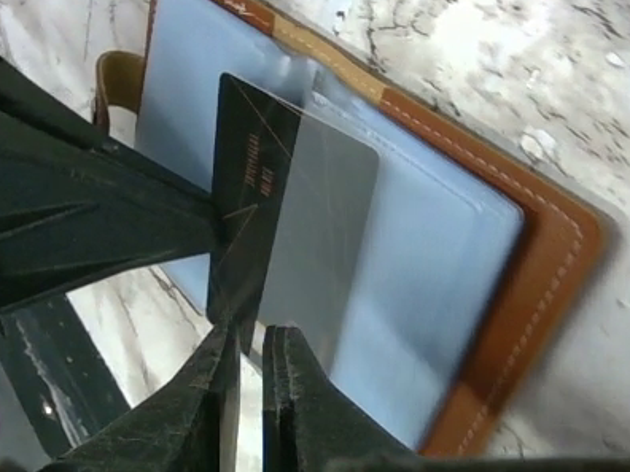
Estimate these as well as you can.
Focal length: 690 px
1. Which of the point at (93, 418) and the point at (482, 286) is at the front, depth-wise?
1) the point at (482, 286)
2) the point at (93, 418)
1)
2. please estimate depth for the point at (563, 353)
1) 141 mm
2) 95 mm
1)
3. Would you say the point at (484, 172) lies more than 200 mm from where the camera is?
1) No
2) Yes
1)
